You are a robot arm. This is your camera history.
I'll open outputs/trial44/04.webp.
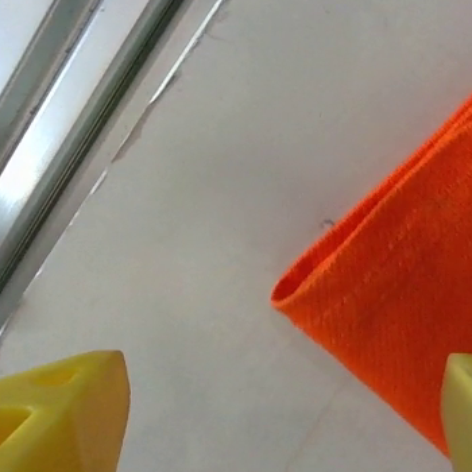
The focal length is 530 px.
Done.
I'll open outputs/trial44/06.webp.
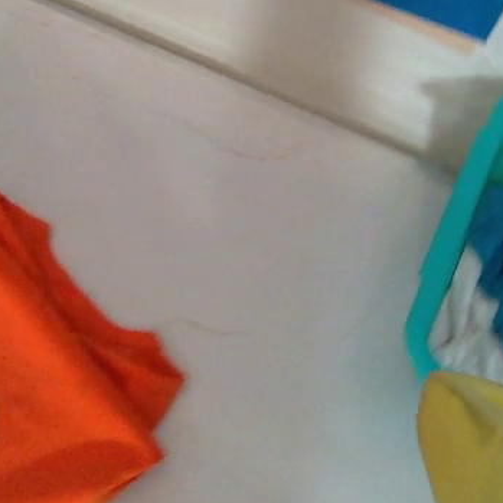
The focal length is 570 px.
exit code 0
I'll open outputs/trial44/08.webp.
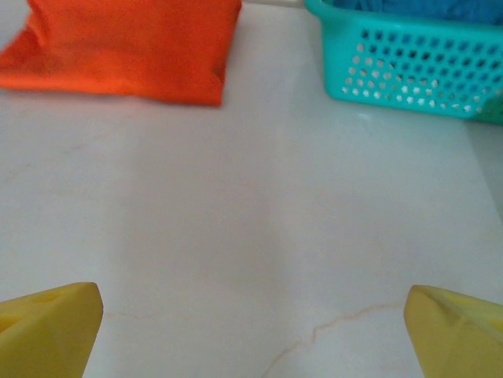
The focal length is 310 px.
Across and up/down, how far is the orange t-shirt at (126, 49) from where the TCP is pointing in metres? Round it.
0.14 meters left, then 0.06 meters up
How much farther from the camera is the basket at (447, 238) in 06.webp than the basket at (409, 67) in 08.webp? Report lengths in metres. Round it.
0.11 meters
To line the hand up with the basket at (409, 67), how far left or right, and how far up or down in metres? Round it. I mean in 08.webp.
0.13 meters right, then 0.05 meters up
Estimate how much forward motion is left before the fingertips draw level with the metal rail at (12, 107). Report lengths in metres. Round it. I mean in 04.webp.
0.05 meters
